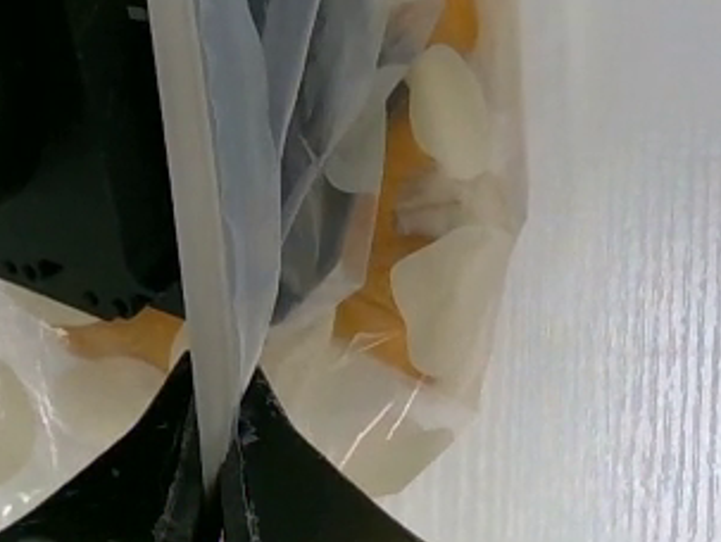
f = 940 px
[request] If you measured from the camera, how much farther would the surface at [524, 436] be than the surface at [79, 538]?
[reply] Depth difference is 152 millimeters.
[request] Tell me the distance from the camera to the surface at [46, 333].
[reply] Roughly 240 millimeters from the viewpoint.
[request] Estimate, in the real 3D scene, the distance from the surface at [555, 77] to the surface at [120, 67].
[reply] They're about 131 millimeters apart.
